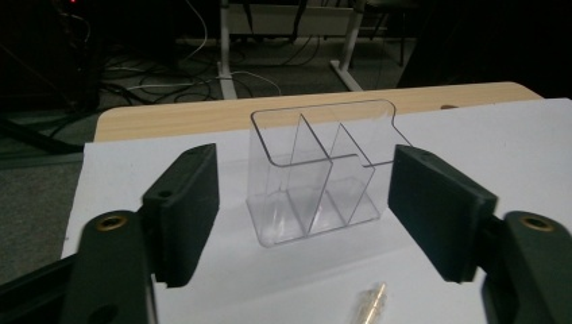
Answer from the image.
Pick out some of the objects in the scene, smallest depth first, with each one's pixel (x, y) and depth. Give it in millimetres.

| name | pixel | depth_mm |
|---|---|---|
| clear plastic organizer | [316, 169] | 200 |
| white paper sheet | [521, 153] | 407 |
| black cable | [118, 89] | 1404 |
| white metal frame | [270, 19] | 1559 |
| black cable | [188, 80] | 1560 |
| black cable | [211, 62] | 1721 |

